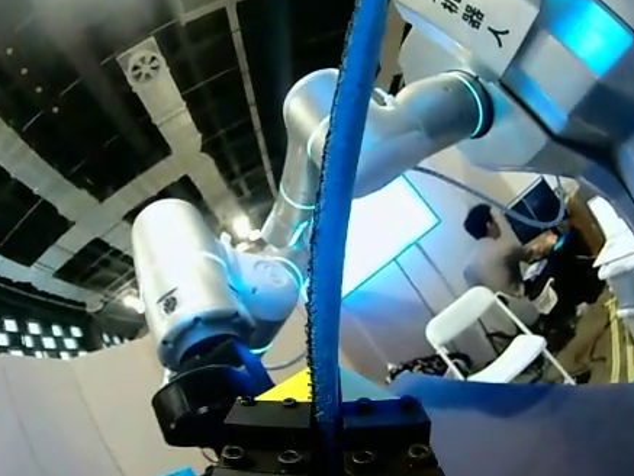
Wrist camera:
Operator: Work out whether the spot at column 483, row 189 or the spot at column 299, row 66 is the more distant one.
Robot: the spot at column 299, row 66
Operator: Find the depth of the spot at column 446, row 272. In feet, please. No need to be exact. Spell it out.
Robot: seven feet
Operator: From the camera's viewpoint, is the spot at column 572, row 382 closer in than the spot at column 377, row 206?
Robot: yep
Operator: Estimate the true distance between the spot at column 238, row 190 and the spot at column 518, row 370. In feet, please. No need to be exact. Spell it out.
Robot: seventeen feet
